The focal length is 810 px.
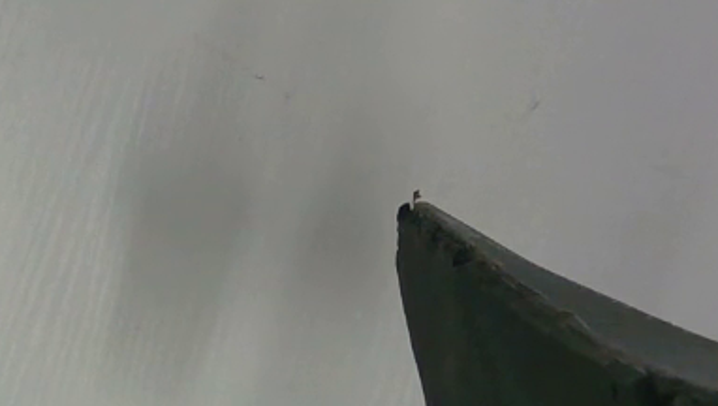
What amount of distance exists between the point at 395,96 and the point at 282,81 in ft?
0.103

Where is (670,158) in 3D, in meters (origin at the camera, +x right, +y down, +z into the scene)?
(0.084, -0.013, 0.248)

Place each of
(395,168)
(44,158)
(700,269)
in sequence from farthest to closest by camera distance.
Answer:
(700,269)
(395,168)
(44,158)

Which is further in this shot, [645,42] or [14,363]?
[645,42]

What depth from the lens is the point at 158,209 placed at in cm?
21.9

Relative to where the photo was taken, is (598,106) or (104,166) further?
(598,106)

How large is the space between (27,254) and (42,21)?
0.211ft

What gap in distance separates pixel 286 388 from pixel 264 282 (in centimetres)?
3.1

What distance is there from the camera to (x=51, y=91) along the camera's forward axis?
207 mm

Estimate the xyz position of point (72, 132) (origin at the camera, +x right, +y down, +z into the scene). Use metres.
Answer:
(-0.077, -0.019, 0.210)

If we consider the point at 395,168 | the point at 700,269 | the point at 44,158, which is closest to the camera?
the point at 44,158

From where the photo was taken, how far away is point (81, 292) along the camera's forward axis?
217 millimetres

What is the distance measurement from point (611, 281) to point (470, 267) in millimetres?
143

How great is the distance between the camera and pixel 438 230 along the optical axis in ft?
0.435

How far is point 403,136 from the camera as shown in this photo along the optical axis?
23.1 cm

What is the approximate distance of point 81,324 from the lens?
0.219 m

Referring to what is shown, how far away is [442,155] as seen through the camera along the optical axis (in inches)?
9.21

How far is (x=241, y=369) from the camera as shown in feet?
0.756

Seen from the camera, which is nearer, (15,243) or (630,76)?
(15,243)

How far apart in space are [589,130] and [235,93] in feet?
0.323

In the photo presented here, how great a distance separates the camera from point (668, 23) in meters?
0.243

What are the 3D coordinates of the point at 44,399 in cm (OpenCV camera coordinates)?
(-8.8, 5.6, 21.9)

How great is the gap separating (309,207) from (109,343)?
0.067 metres
